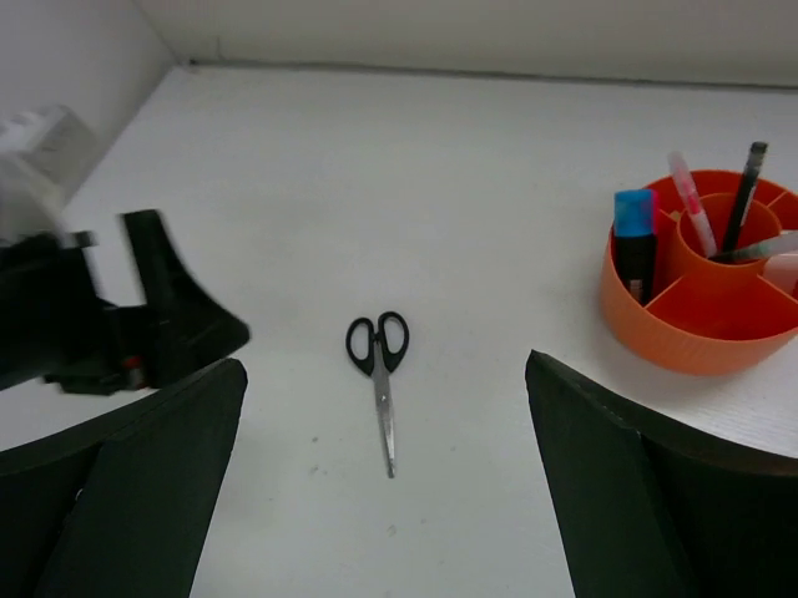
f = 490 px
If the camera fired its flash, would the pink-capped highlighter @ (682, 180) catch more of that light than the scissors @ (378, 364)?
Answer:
yes
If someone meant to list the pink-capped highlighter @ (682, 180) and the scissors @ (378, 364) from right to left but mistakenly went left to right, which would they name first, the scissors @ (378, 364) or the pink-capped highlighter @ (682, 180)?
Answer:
the scissors
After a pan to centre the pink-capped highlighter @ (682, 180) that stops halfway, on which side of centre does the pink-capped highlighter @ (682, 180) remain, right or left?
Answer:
right
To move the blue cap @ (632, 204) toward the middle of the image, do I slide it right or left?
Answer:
left
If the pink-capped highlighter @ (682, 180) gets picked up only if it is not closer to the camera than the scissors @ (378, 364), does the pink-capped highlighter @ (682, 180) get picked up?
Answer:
no
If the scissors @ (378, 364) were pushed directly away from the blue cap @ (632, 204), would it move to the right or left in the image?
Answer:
left
